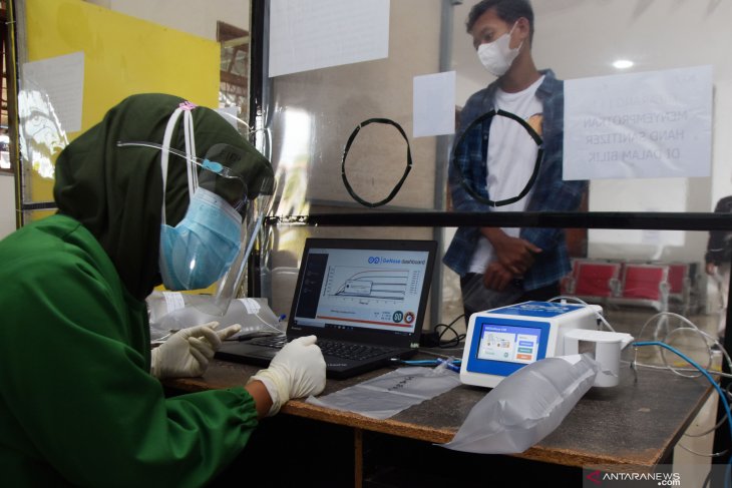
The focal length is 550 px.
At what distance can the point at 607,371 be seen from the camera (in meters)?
0.88

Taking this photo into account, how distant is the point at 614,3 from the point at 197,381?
120 centimetres

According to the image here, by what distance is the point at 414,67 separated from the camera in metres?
1.50

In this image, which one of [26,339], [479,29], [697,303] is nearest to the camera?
[26,339]

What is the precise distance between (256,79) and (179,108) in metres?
0.90

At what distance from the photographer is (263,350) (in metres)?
1.20

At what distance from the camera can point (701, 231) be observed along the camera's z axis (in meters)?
1.13

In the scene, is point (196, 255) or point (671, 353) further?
point (671, 353)

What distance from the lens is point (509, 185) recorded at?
1.36m

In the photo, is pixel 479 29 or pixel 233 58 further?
pixel 233 58

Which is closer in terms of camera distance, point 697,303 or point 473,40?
point 697,303

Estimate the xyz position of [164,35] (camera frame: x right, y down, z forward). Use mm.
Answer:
(-751, -779, 2045)

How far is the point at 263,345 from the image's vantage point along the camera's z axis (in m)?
1.26

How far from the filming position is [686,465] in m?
1.13

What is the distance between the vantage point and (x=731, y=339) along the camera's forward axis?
3.53 feet

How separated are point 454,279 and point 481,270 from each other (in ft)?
0.26

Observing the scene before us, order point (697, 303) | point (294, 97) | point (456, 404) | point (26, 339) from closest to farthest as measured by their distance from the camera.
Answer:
point (26, 339) → point (456, 404) → point (697, 303) → point (294, 97)

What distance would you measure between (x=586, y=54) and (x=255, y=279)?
1.15 meters

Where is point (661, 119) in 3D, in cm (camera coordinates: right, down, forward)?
(63, -26, 117)

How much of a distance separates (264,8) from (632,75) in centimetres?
111

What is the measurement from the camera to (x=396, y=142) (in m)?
1.53

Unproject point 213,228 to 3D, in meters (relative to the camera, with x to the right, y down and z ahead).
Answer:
(-0.26, -0.03, 0.93)

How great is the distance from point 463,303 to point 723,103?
73 cm
